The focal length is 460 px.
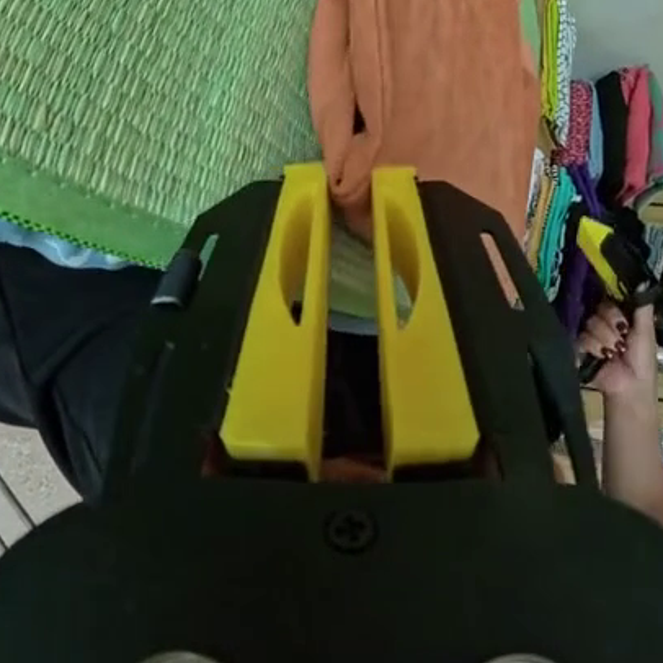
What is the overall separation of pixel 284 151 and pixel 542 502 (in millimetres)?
190

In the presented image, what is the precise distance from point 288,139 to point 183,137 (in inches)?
2.34

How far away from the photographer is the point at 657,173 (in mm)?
1208

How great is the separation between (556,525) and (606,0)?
1.573 metres

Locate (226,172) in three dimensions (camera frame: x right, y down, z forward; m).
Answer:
(-0.046, -0.066, 0.183)

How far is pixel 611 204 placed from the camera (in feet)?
4.373

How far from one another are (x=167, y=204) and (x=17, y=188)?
0.059 m

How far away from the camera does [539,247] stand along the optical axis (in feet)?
3.115

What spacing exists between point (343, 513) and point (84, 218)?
134 mm

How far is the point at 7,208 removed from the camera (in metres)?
0.121

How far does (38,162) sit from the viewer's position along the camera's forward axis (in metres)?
0.122

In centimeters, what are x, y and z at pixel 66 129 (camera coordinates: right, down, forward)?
(-8.9, -6.0, 12.5)

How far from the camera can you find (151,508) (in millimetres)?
60

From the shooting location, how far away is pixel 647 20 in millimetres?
991

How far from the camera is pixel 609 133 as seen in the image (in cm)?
127.7

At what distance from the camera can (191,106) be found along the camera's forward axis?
0.522ft

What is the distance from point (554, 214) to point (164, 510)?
1.067 metres

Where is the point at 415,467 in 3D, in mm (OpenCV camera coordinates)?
(13, 22, 73)
